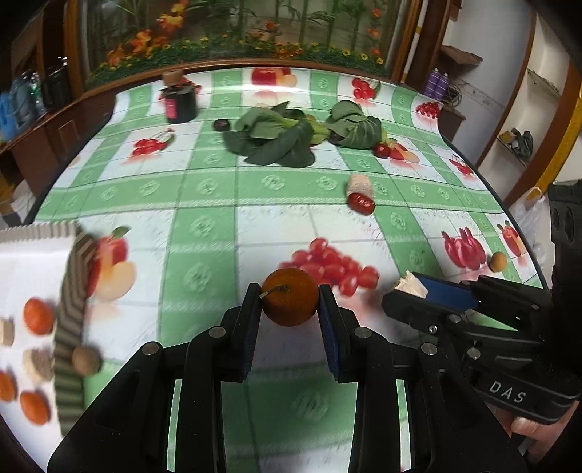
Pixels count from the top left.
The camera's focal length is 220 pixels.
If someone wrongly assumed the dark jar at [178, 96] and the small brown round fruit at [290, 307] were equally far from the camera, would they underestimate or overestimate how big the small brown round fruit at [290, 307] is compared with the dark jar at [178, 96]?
overestimate
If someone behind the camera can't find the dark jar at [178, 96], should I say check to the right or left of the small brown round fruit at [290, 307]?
left
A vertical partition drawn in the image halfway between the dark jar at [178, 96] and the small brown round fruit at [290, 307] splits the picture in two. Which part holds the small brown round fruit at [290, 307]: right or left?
right
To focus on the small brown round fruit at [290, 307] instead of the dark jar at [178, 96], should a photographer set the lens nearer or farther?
nearer
